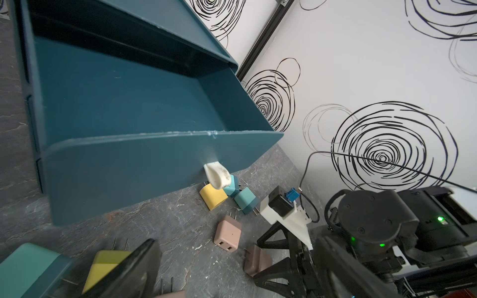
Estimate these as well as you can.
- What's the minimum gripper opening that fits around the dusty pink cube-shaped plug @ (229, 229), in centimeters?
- 4.4 centimeters
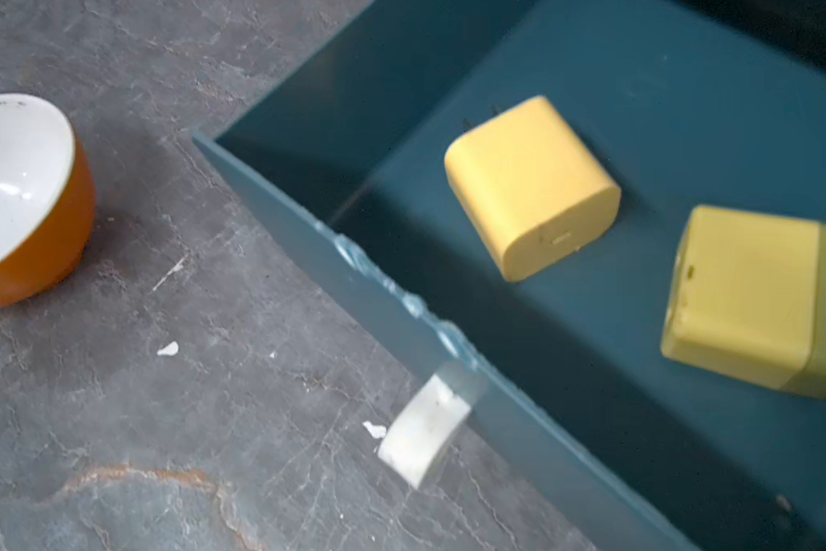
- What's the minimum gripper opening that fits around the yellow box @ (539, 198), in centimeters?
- 4.1 centimeters
